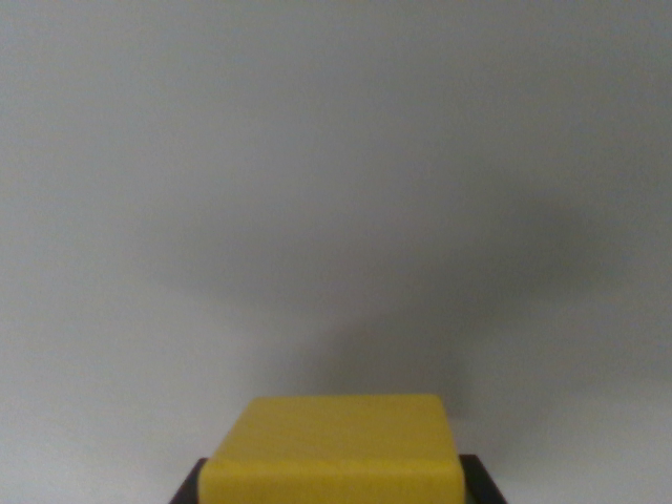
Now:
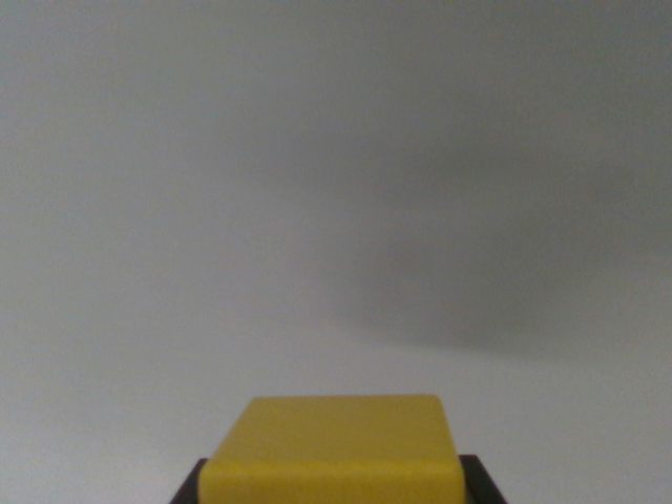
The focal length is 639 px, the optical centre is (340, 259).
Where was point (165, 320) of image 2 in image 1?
[87, 285]
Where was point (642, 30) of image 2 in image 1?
out of view
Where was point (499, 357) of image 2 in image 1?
[538, 331]
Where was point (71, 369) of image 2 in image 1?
out of view
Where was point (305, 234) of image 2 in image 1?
[274, 167]
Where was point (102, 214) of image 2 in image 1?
[1, 142]
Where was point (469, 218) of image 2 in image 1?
[498, 142]
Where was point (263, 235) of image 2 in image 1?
[217, 168]
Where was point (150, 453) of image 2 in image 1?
[70, 462]
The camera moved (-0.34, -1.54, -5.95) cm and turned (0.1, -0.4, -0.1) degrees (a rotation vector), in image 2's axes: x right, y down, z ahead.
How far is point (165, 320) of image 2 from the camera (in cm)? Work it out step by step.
In image 1: (87, 285)
Lens distortion: small
Without the rotation = (87, 285) rotated by (-0.1, 0.4, 0.1) degrees = (92, 286)
Parallax in x = 92 - 165 = -73 px
Pixels from centre = 92 - 340 = -248 px
Depth = (focal length * move right - pixels from centre * move ahead) / parallax = (639 * (-0.34) - (-248) * (-5.95)) / (-73) = (-217.26 - 1475.6) / (-73) = -1692.86 / (-73) = 23.2 cm
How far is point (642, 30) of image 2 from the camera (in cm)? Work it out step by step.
In image 1: out of view, so can't triangulate
Depth by eye: about 21.5 cm
